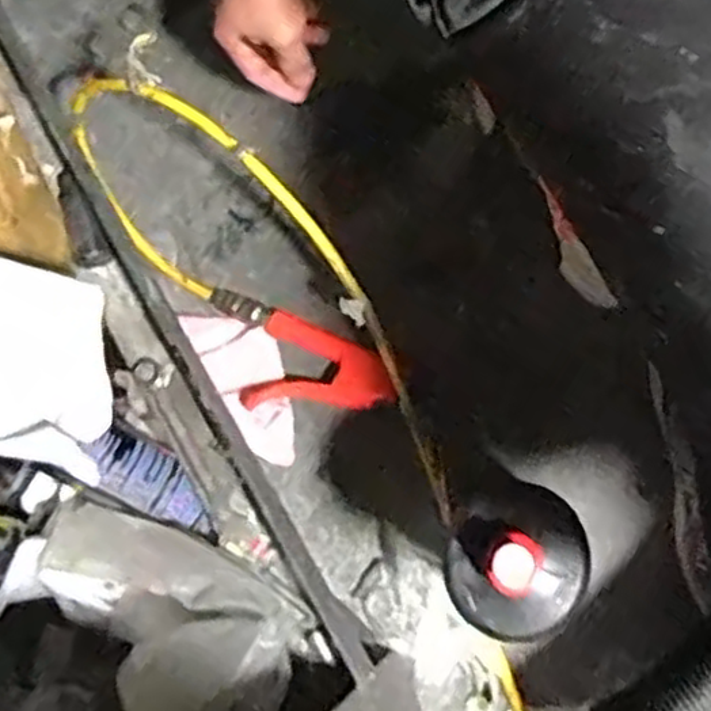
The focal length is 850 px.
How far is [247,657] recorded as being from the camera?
22.31 inches

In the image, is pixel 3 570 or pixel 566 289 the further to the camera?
pixel 566 289

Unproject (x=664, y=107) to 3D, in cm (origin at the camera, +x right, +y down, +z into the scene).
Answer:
(10.9, -8.7, 27.9)

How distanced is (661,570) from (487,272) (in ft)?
0.95

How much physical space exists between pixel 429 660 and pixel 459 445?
0.543 feet

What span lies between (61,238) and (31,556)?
0.737 ft

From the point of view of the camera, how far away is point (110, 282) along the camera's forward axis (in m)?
0.71

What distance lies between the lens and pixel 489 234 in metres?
0.77

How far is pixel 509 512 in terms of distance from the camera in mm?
478

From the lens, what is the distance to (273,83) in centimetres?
69.2

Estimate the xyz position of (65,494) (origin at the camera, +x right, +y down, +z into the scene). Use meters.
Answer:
(-0.200, 0.091, 0.680)

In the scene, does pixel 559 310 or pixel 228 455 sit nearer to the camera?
pixel 228 455

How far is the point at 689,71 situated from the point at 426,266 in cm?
51.0

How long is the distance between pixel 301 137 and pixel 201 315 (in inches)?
7.35

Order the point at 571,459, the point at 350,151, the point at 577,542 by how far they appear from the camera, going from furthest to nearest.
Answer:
the point at 350,151
the point at 571,459
the point at 577,542

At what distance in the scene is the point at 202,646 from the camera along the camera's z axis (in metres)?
0.59

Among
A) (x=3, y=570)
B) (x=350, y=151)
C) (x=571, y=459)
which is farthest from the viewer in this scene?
(x=350, y=151)

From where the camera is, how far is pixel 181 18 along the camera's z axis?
2.828 feet

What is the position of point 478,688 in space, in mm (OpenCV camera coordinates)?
(99, 248, 694)

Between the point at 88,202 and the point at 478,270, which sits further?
the point at 478,270

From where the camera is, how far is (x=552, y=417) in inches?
28.80

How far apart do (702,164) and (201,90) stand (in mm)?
679

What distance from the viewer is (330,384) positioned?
29.25 inches
